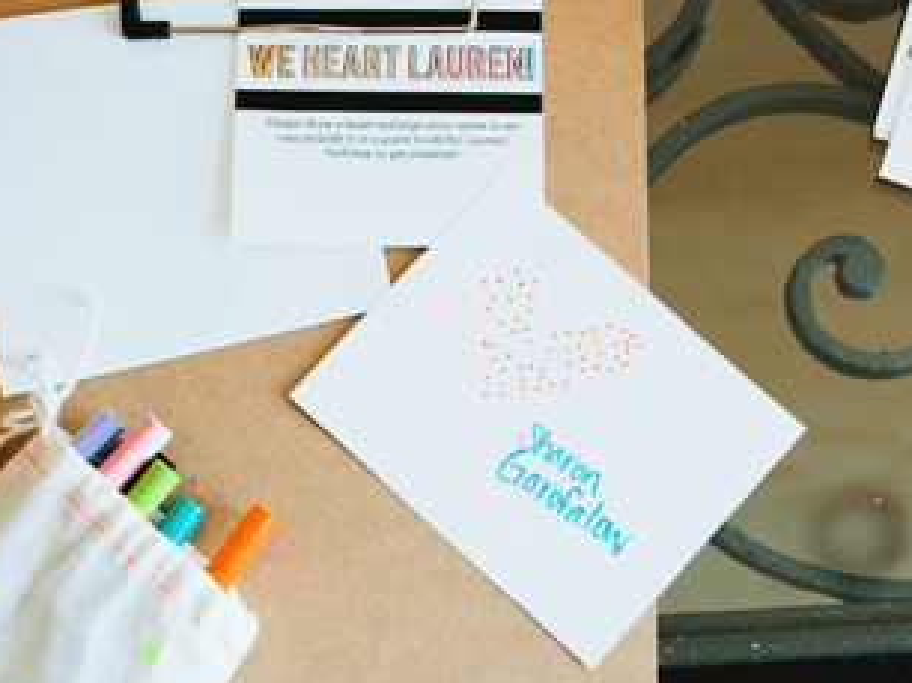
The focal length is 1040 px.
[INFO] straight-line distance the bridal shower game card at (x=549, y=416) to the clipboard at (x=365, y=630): 0.090 m.
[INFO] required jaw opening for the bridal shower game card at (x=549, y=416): 0.103 m.
